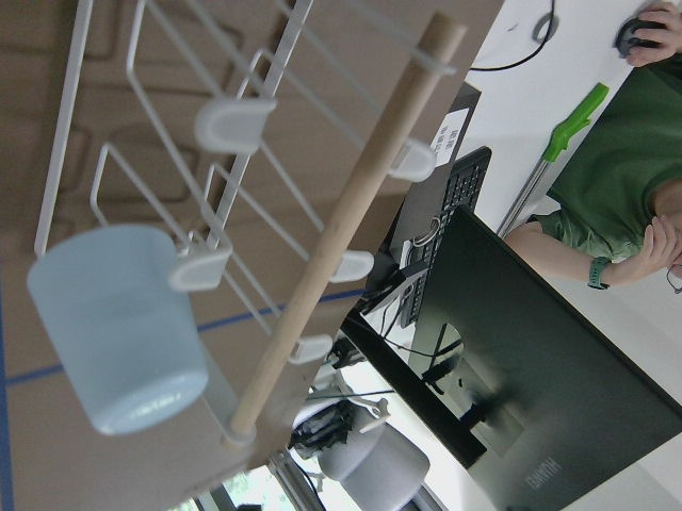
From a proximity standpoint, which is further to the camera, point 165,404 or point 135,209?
point 135,209

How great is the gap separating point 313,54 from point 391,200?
22.7cm

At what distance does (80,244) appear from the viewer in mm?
234

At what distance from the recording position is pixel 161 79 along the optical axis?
303 mm

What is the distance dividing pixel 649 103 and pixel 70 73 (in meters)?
1.139

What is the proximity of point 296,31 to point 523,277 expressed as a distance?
13.91 inches

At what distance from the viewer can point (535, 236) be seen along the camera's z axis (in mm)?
1127

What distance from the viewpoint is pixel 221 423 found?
0.282m

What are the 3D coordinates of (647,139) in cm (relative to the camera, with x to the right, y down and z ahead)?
(65.1, -24.3, 104.9)

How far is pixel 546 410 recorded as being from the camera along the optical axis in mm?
590

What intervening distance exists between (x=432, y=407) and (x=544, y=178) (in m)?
0.603

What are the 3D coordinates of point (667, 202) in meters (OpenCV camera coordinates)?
(0.700, -0.110, 1.057)

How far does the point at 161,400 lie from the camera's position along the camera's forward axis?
234 mm

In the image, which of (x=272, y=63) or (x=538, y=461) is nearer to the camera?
(x=272, y=63)

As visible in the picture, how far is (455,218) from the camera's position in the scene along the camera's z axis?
605 millimetres

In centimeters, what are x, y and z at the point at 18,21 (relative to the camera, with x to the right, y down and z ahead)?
(-15.9, -11.4, 24.0)

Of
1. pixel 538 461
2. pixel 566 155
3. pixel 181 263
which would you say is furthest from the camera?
pixel 566 155

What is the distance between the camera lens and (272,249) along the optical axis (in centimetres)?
48.1

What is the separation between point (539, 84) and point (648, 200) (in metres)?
0.486

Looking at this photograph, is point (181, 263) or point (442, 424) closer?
point (181, 263)

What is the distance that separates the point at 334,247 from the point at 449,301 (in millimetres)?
490

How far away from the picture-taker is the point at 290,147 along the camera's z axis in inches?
16.09

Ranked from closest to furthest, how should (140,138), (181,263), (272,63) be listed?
(181,263) → (140,138) → (272,63)
